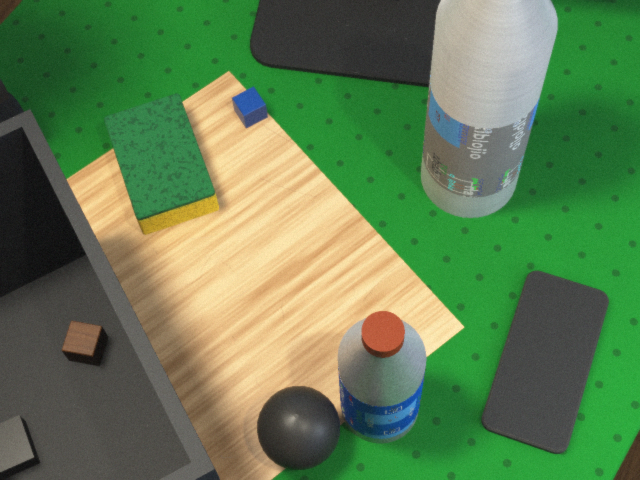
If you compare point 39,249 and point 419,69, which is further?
point 419,69

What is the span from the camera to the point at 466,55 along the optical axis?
2.532 ft

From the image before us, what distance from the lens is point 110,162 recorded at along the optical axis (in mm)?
1019

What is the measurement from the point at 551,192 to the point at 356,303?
0.208 meters

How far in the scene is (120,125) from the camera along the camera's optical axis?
0.994m

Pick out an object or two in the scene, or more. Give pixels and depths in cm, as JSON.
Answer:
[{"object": "sponge", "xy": [161, 164], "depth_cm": 97.4}, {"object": "ball", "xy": [298, 428], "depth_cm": 83.6}]

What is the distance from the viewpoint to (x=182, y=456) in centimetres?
89.4

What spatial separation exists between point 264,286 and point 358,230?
99 millimetres

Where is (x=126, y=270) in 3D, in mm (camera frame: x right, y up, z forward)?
(-173, -27, 971)

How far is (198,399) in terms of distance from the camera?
0.917 metres

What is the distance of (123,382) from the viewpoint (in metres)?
0.923

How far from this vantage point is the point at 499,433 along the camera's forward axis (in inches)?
35.02

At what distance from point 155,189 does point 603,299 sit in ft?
1.318

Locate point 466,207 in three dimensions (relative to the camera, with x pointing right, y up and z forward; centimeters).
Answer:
(13.0, 2.9, 96.4)

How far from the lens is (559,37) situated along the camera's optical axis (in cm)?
106.1

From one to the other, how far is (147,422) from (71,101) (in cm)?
33.4

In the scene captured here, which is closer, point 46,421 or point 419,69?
point 46,421

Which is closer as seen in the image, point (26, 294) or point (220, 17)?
point (26, 294)
